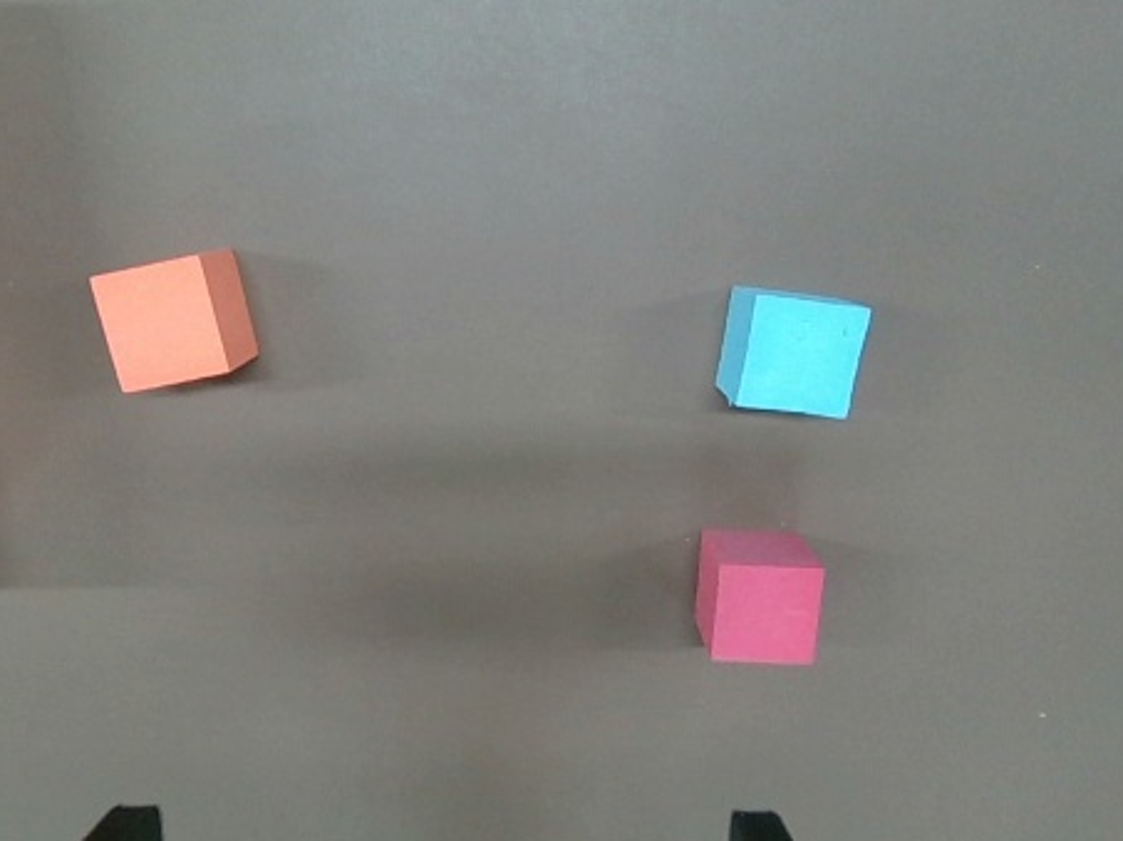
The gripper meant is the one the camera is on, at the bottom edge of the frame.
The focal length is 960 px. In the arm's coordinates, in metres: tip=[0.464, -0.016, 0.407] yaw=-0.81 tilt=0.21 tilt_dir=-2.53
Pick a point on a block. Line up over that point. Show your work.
Block: pixel (174, 316)
Spot straight below the gripper: (513, 367)
Error right in the image ≈ -0.172 m
Error up in the image ≈ 0.042 m
Image right, in the arm's axes = (cos(yaw), sin(yaw)) = (cos(-0.81), sin(-0.81)) = (0.689, -0.724)
Image up, in the arm's axes = (-sin(yaw), cos(yaw)) = (0.724, 0.689)
Move = error right × image right + error up × image up = -0.172 × (0.689, -0.724) + 0.042 × (0.724, 0.689) = (-0.088, 0.153) m
Target = tip + move = (0.464, -0.016) + (-0.088, 0.153) = (0.376, 0.137) m
Length of the move = √((-0.088)² + 0.153²) = 0.177 m
Lined up before the move (within 0.02 m)? 0.177 ≥ 0.02, so no
